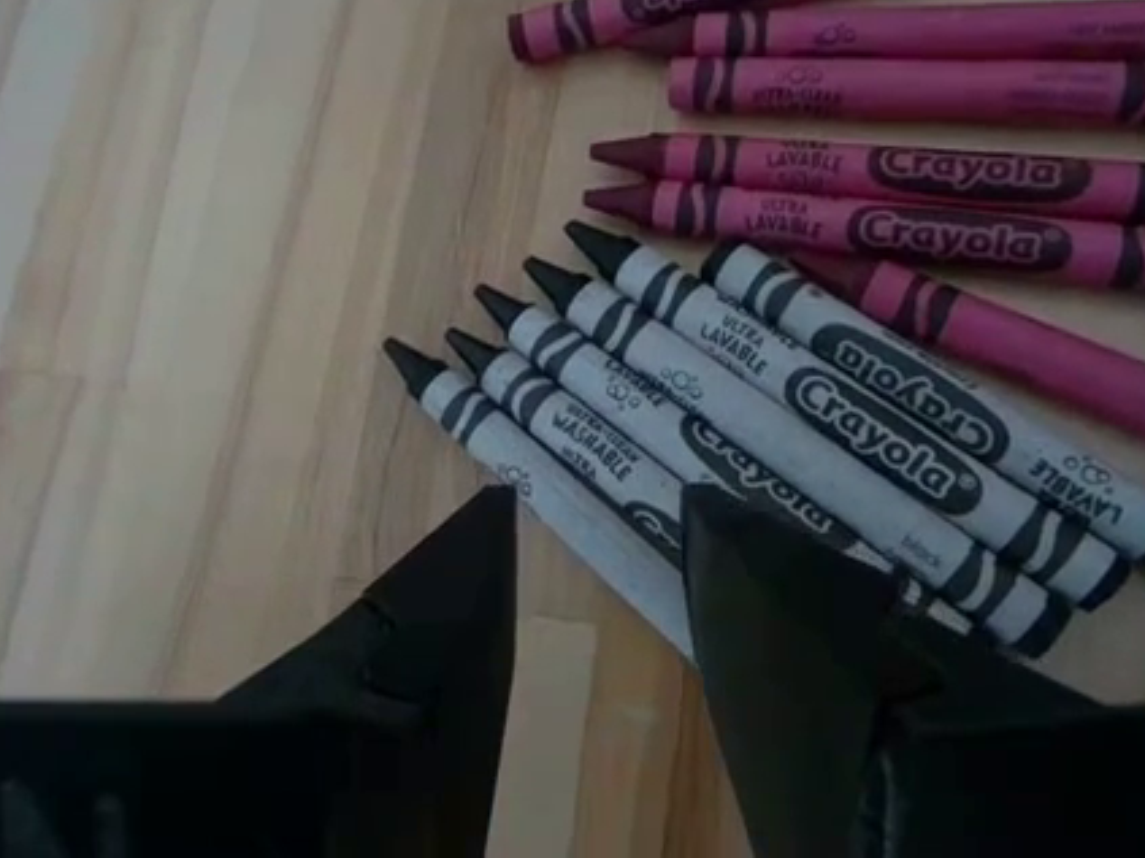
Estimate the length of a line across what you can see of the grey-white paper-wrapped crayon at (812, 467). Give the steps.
Physical size ≈ 9.1 cm
Edge pixels: (526, 269), (1057, 638)
Size in pixels = √((1057 - 526)² + (638 - 269)²) = 647 px
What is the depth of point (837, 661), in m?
0.066
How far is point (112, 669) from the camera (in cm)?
15.4
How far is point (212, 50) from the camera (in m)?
0.187
